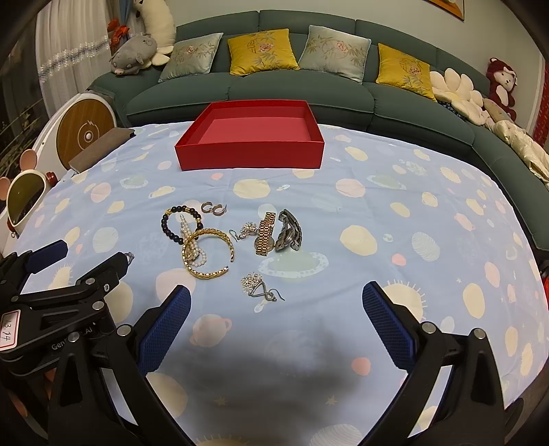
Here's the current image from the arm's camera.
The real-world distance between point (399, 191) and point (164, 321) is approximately three hundred fifty-seven millimetres.
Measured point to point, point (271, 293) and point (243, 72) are one thousand two hundred eighty-four millimetres apart.
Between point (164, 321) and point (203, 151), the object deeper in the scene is point (203, 151).
